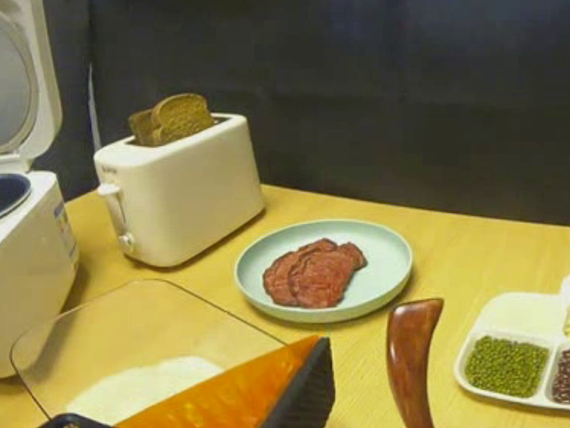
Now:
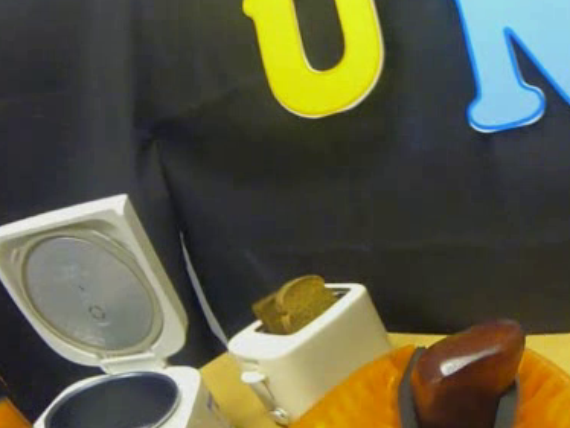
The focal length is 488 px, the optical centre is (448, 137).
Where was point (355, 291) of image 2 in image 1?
[234, 120]
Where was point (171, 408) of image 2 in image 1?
[14, 205]
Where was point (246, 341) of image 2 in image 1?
[112, 152]
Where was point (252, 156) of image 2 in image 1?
out of view
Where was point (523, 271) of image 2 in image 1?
[400, 136]
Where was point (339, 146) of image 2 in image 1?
out of view
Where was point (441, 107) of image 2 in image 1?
out of view
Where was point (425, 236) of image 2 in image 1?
[315, 88]
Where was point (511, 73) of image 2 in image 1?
out of view
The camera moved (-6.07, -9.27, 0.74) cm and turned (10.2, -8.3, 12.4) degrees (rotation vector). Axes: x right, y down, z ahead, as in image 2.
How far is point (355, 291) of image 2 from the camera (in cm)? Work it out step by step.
In image 1: (234, 120)
Lens distortion: too large to triangulate
Estimated depth ~ 64.6 cm
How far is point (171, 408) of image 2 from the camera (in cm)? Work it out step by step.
In image 1: (14, 205)
Lens distortion: too large to triangulate
Estimated depth ~ 36.5 cm
